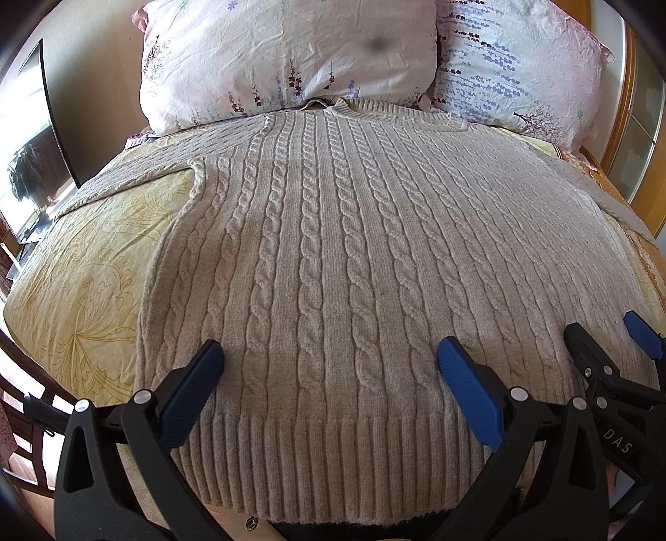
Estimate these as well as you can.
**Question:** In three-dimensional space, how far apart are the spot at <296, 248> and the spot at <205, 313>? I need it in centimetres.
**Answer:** approximately 6.3 centimetres

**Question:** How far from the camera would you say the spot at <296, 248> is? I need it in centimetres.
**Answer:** approximately 14.7 centimetres

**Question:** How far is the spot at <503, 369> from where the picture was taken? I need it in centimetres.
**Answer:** approximately 9.6 centimetres

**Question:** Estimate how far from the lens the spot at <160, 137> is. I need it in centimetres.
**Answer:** approximately 36.2 centimetres

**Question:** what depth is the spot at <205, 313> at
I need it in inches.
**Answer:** approximately 4.7 inches

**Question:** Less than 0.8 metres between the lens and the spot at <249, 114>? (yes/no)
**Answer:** yes

